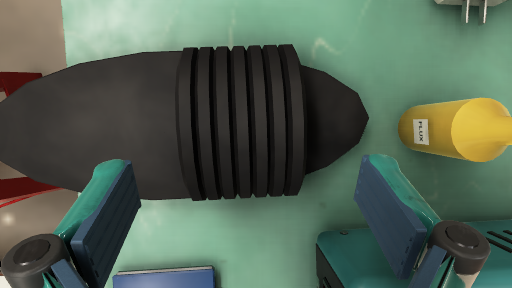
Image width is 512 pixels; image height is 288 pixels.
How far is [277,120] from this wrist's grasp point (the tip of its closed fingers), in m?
0.043

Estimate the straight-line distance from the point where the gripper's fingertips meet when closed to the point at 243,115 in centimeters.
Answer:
4.2

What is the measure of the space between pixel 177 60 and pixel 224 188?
90 mm

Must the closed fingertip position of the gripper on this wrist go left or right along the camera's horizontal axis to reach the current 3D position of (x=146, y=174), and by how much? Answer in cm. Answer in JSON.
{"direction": "left", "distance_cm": 7.0}

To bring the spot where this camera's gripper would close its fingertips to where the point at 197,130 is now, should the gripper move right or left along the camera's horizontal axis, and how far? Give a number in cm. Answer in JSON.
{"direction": "left", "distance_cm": 2.8}

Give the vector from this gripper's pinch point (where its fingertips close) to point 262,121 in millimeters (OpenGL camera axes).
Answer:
(7, 27, -28)

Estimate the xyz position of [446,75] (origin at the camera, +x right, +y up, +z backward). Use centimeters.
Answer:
(14.2, 5.1, -22.9)

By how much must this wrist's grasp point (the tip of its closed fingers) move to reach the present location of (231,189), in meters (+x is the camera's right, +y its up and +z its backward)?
(-0.011, -0.012, -0.047)

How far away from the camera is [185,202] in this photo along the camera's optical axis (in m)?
0.226

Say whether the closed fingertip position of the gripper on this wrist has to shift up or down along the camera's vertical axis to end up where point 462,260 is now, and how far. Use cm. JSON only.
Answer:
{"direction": "down", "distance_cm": 1.7}

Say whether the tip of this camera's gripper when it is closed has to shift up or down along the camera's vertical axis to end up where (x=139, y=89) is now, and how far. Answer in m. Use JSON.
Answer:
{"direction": "up", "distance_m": 0.051}

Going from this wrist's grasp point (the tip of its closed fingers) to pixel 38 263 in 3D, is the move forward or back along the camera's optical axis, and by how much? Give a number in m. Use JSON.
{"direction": "back", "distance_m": 0.054}

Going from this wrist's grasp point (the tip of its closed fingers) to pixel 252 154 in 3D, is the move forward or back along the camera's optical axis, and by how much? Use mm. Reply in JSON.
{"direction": "forward", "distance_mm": 35}

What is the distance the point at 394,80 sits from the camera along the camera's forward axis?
22.8 cm

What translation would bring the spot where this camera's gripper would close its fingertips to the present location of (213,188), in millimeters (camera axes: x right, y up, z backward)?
(-22, -11, -44)

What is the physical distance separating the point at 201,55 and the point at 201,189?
0.078 meters

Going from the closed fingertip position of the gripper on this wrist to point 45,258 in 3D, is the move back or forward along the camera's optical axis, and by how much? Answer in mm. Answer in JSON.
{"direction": "back", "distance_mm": 53}

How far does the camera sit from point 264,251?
0.760ft

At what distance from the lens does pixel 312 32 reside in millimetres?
222

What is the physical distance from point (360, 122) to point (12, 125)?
22.9cm
